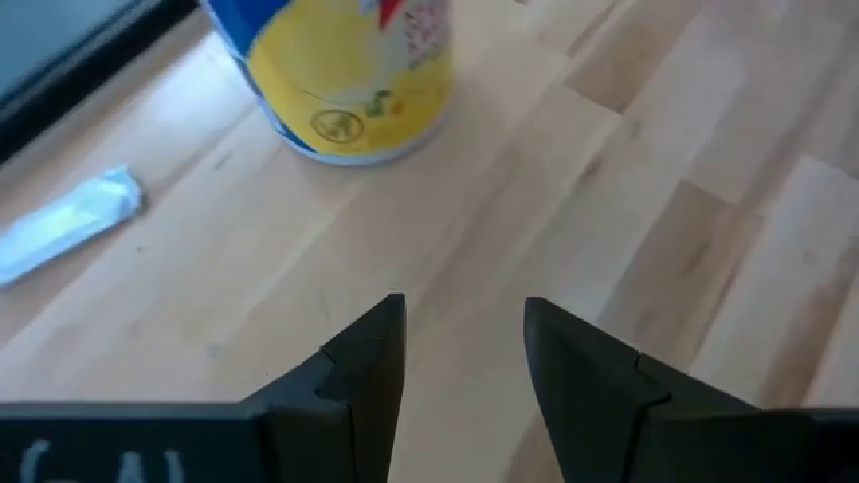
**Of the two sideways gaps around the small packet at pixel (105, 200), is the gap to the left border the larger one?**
No

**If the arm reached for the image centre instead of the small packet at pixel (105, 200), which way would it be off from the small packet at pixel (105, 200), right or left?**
Right

